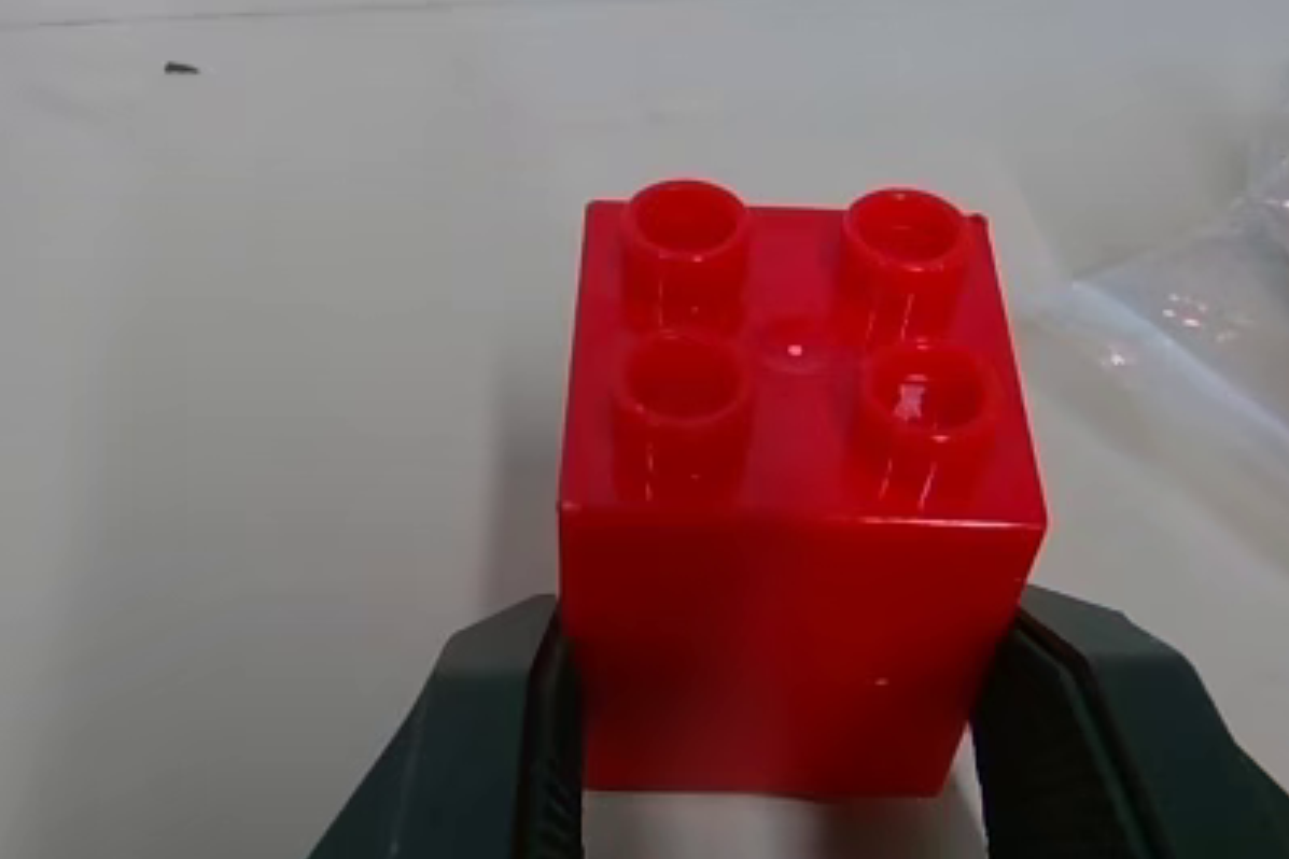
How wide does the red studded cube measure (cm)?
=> 3.0 centimeters or so.
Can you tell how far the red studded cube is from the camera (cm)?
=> It's 7.9 centimeters away.
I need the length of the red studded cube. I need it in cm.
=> Maybe 4.5 centimeters.
